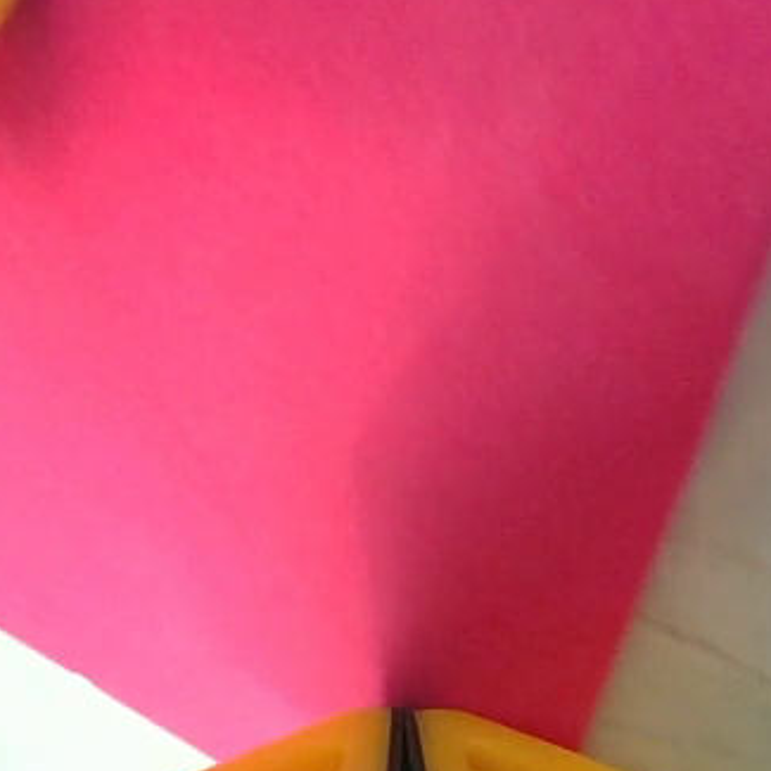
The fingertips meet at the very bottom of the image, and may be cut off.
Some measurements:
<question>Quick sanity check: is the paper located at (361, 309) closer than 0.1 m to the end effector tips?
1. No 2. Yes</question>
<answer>2.</answer>
